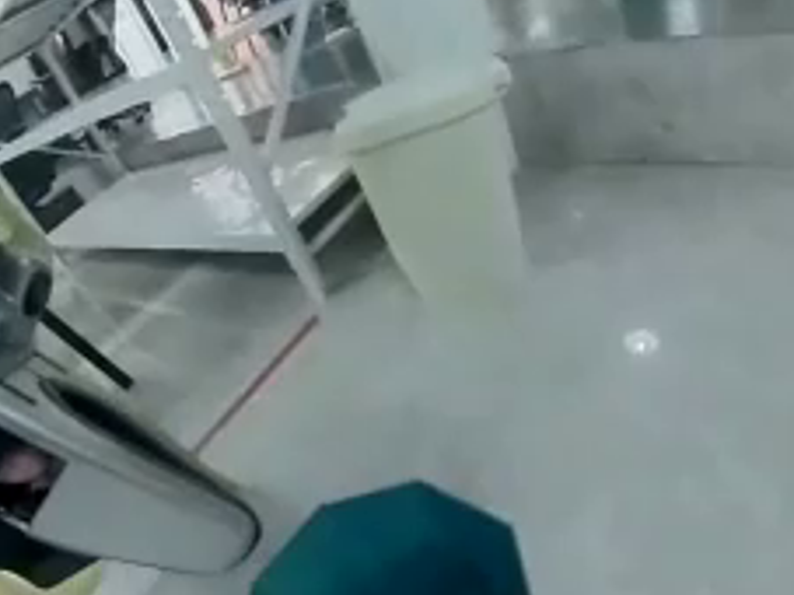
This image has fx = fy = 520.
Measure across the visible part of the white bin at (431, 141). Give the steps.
Actual size: about 27.3 cm
Edge pixels: (366, 195), (512, 182)
Apparent size = sqrt((512 - 366)^2 + (195 - 182)^2) = 147 px
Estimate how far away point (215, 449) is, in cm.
105.3
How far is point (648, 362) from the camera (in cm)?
74.6
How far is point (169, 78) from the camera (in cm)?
100.7
